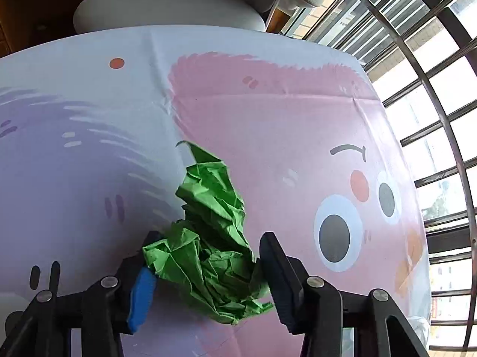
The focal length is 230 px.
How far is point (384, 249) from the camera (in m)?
0.160
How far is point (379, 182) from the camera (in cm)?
18.0
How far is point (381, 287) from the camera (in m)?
0.149
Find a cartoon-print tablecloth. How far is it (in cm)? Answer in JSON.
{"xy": [51, 168], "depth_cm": 10.5}
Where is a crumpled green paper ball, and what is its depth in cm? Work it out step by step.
Position in the image: (212, 251)
Edge pixels: (142, 252), (244, 222)
Span in pixels = sqrt((244 - 142)**2 + (252 - 222)**2) = 106 px
True span ~ 4.5 cm
Distance from the camera = focal length * true span / span in pixels = 230 * 4.5 / 106 = 9.8 cm
